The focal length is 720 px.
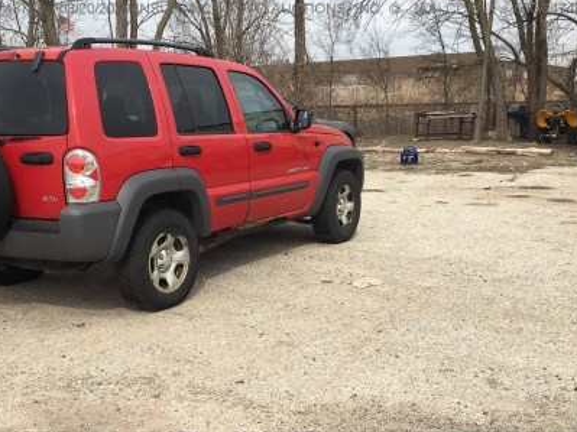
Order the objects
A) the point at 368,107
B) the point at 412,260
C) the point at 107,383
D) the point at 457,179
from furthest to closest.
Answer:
the point at 368,107
the point at 457,179
the point at 412,260
the point at 107,383

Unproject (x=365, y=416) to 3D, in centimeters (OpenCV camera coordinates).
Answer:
(39, 103, 367)

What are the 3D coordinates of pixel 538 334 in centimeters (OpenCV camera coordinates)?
(166, 80, 492)

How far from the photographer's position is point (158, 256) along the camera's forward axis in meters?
5.27

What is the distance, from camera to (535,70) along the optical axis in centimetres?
2702

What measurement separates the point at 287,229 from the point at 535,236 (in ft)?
9.09

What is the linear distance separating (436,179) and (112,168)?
398 inches

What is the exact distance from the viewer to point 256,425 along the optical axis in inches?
140

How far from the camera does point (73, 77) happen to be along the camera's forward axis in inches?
185

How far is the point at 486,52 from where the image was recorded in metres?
24.4

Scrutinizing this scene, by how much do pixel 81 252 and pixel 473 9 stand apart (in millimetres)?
23776

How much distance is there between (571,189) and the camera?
481 inches

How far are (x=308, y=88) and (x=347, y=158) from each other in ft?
72.5

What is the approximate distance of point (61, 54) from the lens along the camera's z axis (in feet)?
15.8

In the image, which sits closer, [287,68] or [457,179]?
[457,179]

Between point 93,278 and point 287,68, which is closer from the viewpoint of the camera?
point 93,278

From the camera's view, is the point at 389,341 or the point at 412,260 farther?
the point at 412,260

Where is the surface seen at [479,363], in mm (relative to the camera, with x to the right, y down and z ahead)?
(1143, 890, 4392)

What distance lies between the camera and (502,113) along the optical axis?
2434cm

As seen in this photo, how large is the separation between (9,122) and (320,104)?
88.4ft

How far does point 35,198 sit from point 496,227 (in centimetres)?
577

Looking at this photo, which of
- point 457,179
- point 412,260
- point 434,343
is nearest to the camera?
point 434,343

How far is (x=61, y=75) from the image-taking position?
4.74 meters
